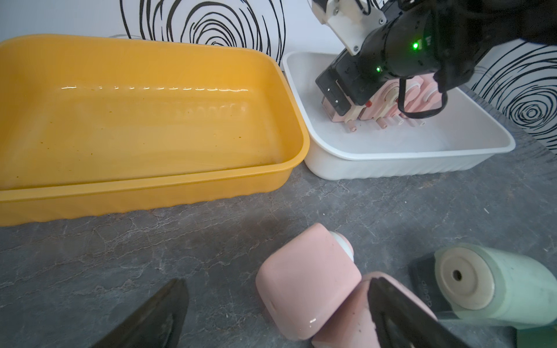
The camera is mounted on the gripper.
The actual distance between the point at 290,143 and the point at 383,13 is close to 0.185m.
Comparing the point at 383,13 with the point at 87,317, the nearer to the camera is the point at 87,317.
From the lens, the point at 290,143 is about 0.267m away.
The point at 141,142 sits 0.270m from the camera.
